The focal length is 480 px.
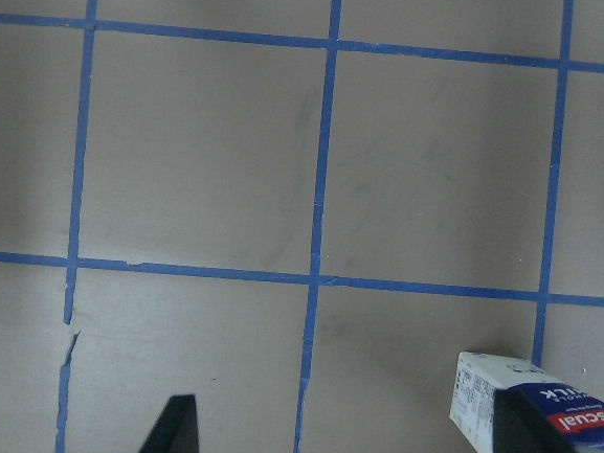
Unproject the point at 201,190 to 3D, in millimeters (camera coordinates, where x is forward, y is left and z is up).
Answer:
(491, 102, 36)

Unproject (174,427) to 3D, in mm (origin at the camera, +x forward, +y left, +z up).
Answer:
(125, 33, -51)

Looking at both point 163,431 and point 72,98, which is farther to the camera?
point 72,98

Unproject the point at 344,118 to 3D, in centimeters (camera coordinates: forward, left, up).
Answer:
(48.8, -4.3, 10.9)

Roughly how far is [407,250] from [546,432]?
1.252 feet

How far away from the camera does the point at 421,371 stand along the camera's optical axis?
0.500 meters

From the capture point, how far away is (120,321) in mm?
497

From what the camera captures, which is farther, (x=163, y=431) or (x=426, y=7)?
(x=426, y=7)

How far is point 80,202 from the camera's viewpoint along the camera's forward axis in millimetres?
491

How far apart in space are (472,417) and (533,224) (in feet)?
0.664

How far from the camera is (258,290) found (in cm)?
49.6

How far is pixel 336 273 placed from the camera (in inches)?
19.51

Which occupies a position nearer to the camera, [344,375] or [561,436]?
[561,436]

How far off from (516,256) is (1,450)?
1.864ft

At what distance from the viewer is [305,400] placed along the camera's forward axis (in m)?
0.501

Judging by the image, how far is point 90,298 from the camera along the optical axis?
495 mm

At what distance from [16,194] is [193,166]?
18.0 cm

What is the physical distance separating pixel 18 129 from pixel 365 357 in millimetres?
421

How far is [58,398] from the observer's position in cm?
50.0

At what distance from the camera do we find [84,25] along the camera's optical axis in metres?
0.482

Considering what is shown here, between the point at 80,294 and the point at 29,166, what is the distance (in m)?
0.138
